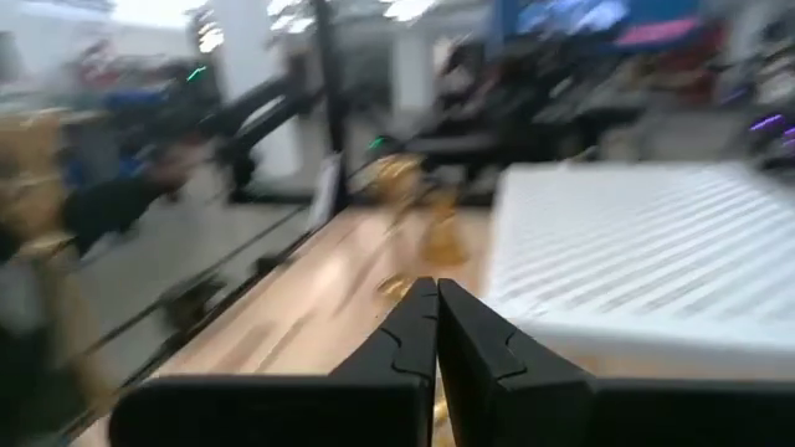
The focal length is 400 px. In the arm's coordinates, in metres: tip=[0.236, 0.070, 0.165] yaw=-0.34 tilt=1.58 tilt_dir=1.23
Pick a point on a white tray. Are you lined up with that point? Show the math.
White tray: pixel (644, 252)
Spot straight below the gripper: (444, 442)
Error right in the picture ≈ 0.133 m
Error up in the picture ≈ 0.122 m
Picture right, in the arm's axes = (cos(yaw), sin(yaw)) = (cos(-0.34), sin(-0.34)) = (0.943, -0.333)
Picture up, in the arm's axes = (-sin(yaw), cos(yaw)) = (0.333, 0.943)
Move = error right × picture right + error up × picture up = 0.133 × (0.943, -0.333) + 0.122 × (0.333, 0.943) = (0.166, 0.071) m
Goal = tip + move = (0.236, 0.070) + (0.166, 0.071) = (0.402, 0.141) m
Distance to move = √(0.166² + 0.071²) = 0.181 m
Lined up (within 0.02 m)? 0.181 ≥ 0.02, so no
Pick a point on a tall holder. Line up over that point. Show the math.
Tall holder: pixel (395, 168)
Spot straight below the gripper: (444, 442)
Error right in the picture ≈ -0.017 m
Error up in the picture ≈ 0.335 m
Picture right, in the arm's axes = (cos(yaw), sin(yaw)) = (cos(-0.34), sin(-0.34)) = (0.943, -0.333)
Picture up, in the arm's axes = (-sin(yaw), cos(yaw)) = (0.333, 0.943)
Move = error right × picture right + error up × picture up = -0.017 × (0.943, -0.333) + 0.335 × (0.333, 0.943) = (0.096, 0.322) m
Goal = tip + move = (0.236, 0.070) + (0.096, 0.322) = (0.332, 0.392) m
Distance to move = √(0.096² + 0.322²) = 0.336 m
Lined up to begin with (within 0.02 m)? 0.336 ≥ 0.02, so no
